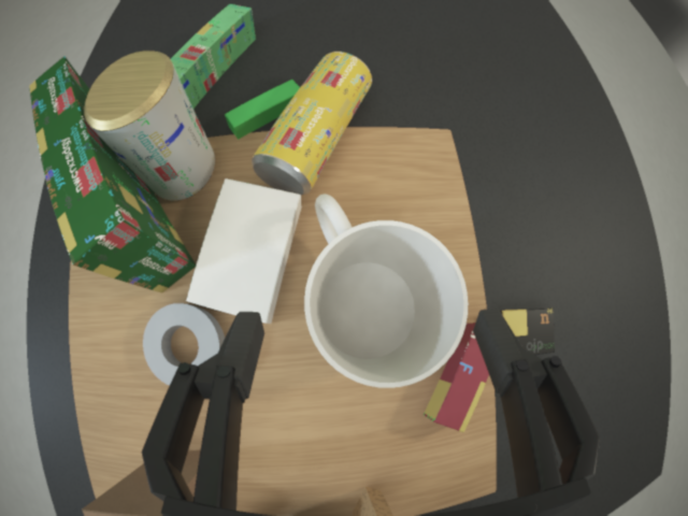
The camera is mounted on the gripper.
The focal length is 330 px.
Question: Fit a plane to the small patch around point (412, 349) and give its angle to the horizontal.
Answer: 83°.

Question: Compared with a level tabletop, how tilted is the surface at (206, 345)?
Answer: 0°.

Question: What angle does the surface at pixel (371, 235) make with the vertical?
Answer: 4°.

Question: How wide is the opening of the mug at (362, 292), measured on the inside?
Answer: 9.0 centimeters.

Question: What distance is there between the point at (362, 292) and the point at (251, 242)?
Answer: 9.4 centimeters.

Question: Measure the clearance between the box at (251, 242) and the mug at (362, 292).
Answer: 1.7 centimeters.

